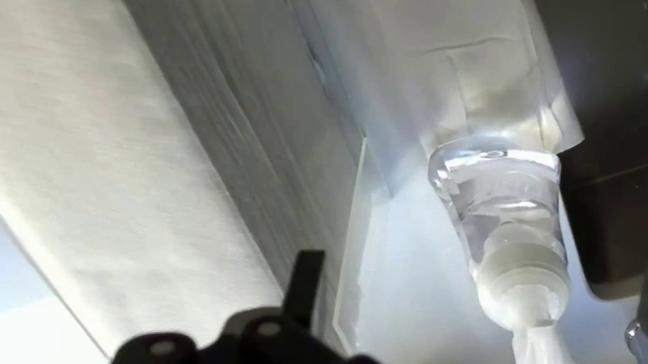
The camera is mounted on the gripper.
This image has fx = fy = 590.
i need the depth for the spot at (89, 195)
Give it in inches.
The spot at (89, 195) sits about 7.8 inches away.

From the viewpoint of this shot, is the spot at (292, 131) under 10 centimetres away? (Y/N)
N

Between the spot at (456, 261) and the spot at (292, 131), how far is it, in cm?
Around 18.7 centimetres, point to point.

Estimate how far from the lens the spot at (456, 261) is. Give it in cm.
40.5 centimetres or so.

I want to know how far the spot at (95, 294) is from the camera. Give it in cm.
21.7 centimetres, roughly.

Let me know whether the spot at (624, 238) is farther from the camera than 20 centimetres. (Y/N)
Y

